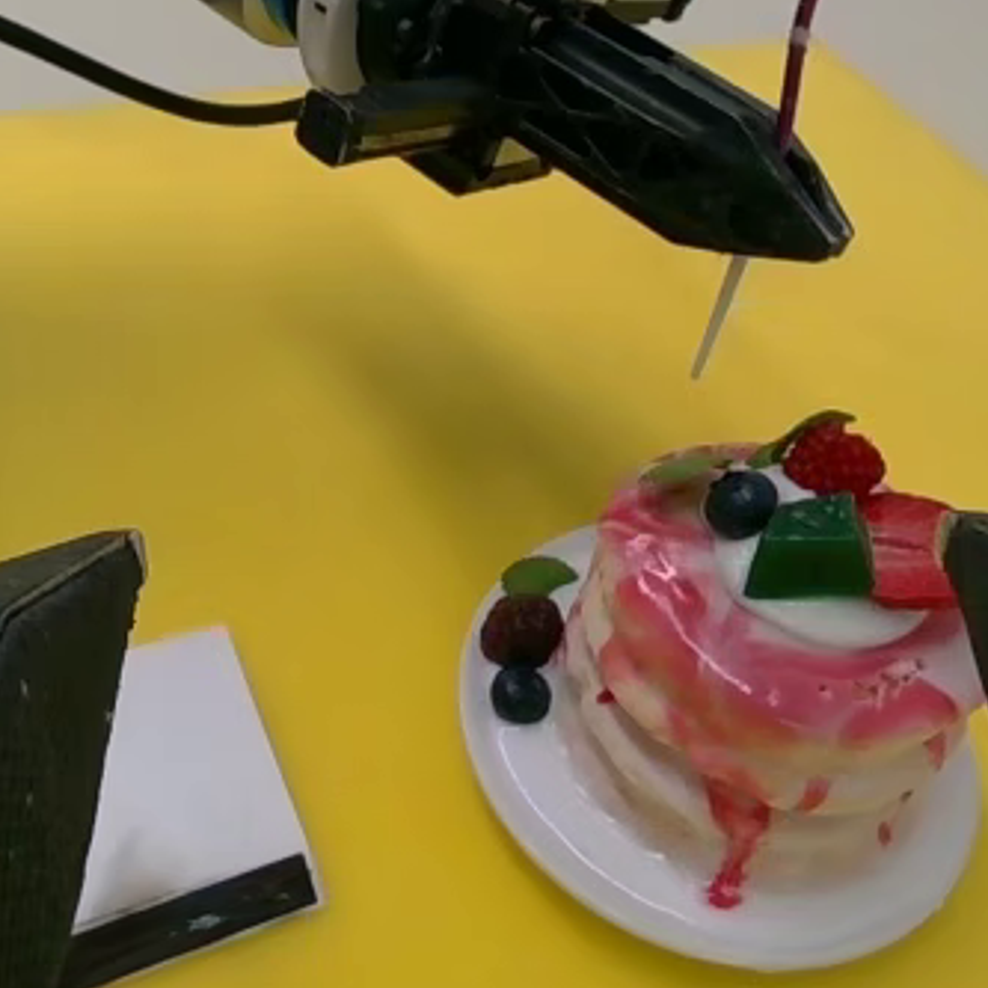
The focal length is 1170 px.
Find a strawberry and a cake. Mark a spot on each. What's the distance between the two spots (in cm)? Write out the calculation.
Strawberry: at (906, 523), depth ≈ 21.2 cm
Cake: at (766, 663), depth ≈ 20.1 cm
Offset in the image plane ≈ 3.7 cm
Depth offset = 21.2 - 20.1 = 1.1 cm
Distance = √(offset in the image plane² + depth offset²) = √(3.7² + 1.1²) = 3.9 cm
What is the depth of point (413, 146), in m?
0.23
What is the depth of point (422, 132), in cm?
22.8
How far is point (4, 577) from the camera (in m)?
0.08
